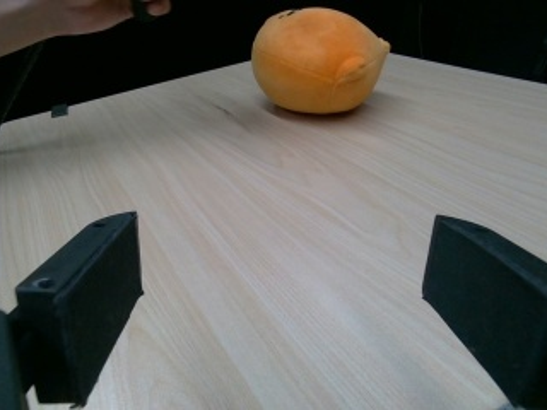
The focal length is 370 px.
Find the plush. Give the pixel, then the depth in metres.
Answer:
(315, 58), 0.362 metres

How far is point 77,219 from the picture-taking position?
0.931 ft

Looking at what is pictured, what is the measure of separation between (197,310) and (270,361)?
53mm

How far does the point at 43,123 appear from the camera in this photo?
458mm

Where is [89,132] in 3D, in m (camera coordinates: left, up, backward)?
(0.220, 0.087, -0.426)

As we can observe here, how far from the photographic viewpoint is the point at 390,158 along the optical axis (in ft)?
1.124

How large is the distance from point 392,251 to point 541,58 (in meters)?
1.581

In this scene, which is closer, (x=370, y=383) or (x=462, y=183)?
(x=370, y=383)

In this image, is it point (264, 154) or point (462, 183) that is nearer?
point (462, 183)

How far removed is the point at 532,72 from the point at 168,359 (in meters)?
1.674

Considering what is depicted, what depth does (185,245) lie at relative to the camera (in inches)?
10.03

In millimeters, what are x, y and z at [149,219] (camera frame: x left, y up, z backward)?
(96, -11, -280)

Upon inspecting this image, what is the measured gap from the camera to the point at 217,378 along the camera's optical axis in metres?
0.174

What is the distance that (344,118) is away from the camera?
0.421 metres

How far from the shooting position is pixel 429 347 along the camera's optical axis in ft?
0.609

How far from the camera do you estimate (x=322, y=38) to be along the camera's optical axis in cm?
36.2

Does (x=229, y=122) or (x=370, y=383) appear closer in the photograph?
(x=370, y=383)

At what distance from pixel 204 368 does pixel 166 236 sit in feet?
0.361
